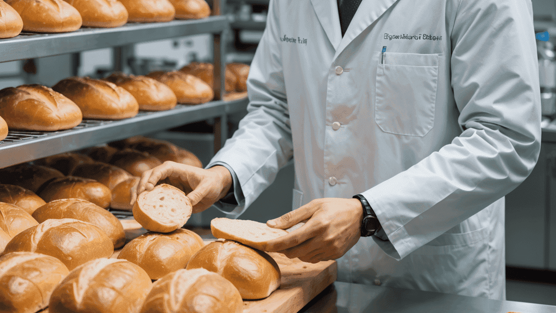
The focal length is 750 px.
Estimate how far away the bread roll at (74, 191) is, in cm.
189.4
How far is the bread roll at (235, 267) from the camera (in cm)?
125.3
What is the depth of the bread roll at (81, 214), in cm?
157.8
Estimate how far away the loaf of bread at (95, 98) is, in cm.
208.0
